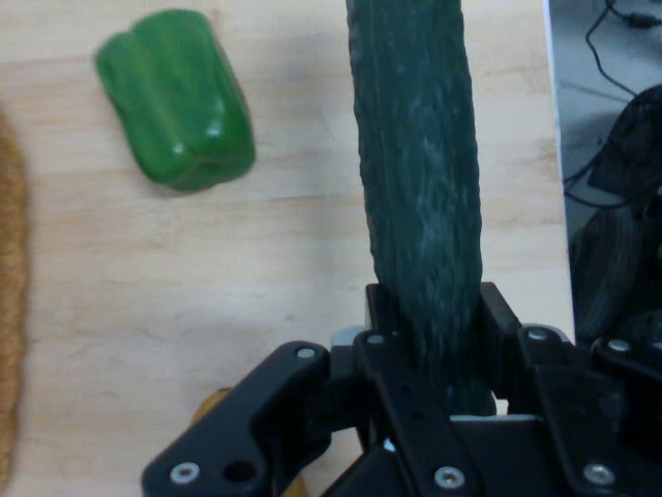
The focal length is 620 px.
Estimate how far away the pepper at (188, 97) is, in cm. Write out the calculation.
Real size ≈ 6.0 cm
Edge pixels: (123, 127), (235, 77)
Size in pixels = √((235 − 123)² + (127 − 77)²) = 123 px
Depth = focal length × real size ÷ size in pixels = 620 × 6.0 ÷ 123 = 30.2 cm
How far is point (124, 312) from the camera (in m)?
0.327
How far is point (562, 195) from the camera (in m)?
0.316
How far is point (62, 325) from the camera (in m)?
0.328
